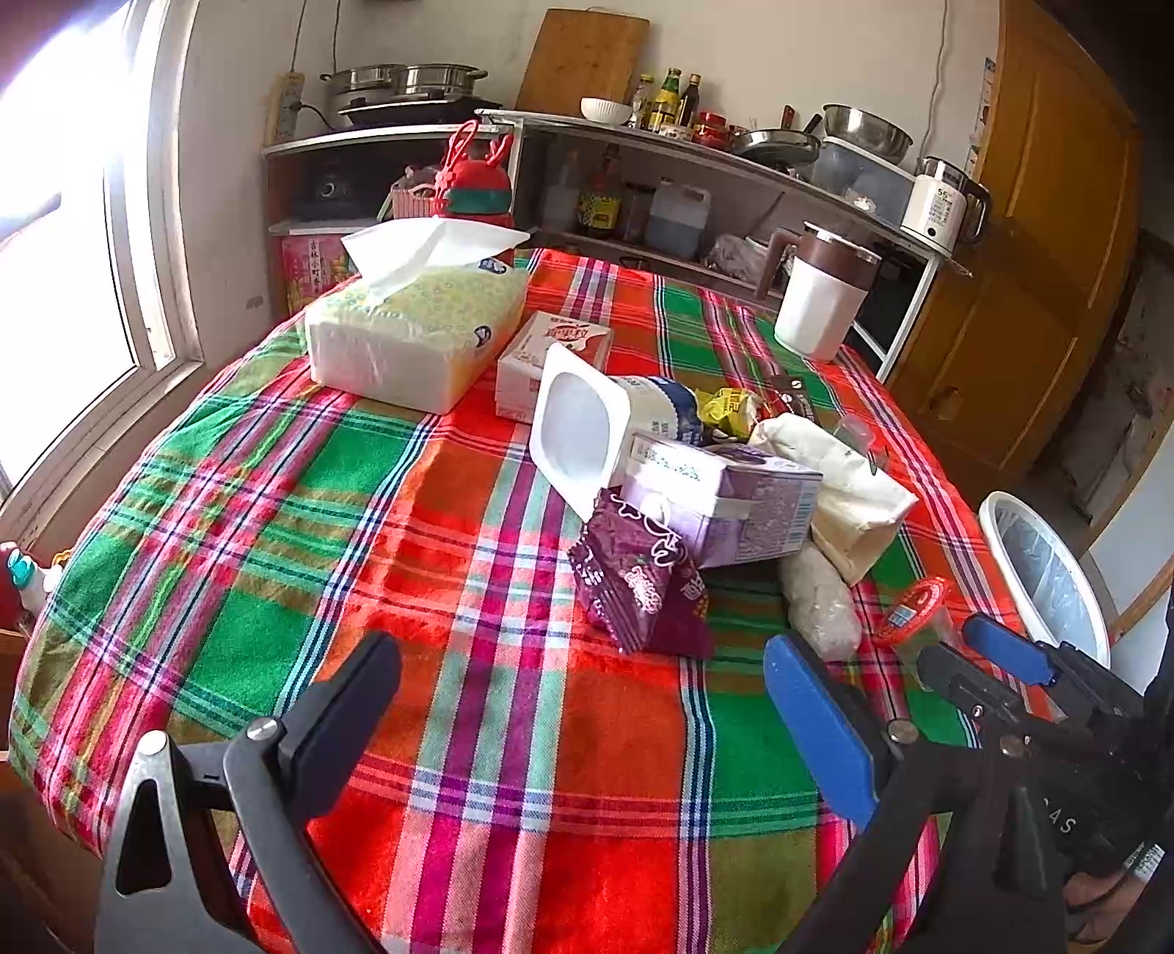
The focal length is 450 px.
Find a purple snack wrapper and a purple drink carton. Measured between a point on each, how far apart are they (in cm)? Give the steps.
Purple snack wrapper: at (643, 580), depth ≈ 13.2 cm
Purple drink carton: at (727, 500), depth ≈ 14.3 cm
Difference across the image ≈ 3.8 cm
Depth difference = 14.3 − 13.2 = 1.1 cm
Straight-line distance = √(difference across the image² + depth difference²) = √(3.8² + 1.1²) = 4.0 cm
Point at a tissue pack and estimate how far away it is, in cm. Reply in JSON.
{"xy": [419, 331], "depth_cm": 20.4}
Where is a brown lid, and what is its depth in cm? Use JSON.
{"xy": [836, 255], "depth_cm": 33.1}
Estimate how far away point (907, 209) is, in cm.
68.5
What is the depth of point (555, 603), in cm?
16.7
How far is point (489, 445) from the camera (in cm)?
22.5
